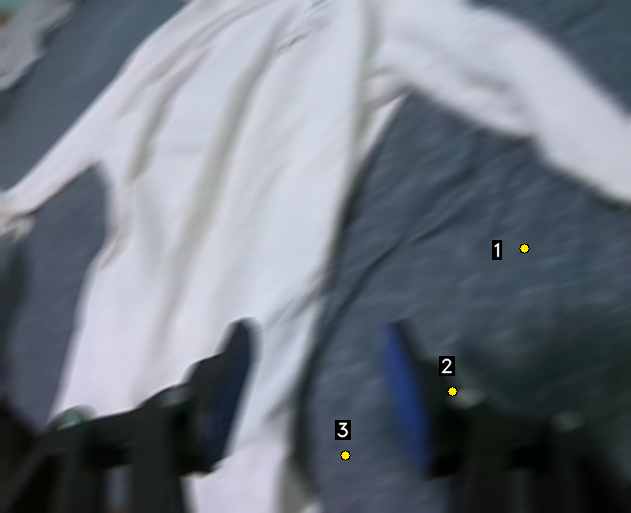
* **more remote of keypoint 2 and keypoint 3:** keypoint 3
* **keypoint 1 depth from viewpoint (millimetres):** 205
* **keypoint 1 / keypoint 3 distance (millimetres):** 176
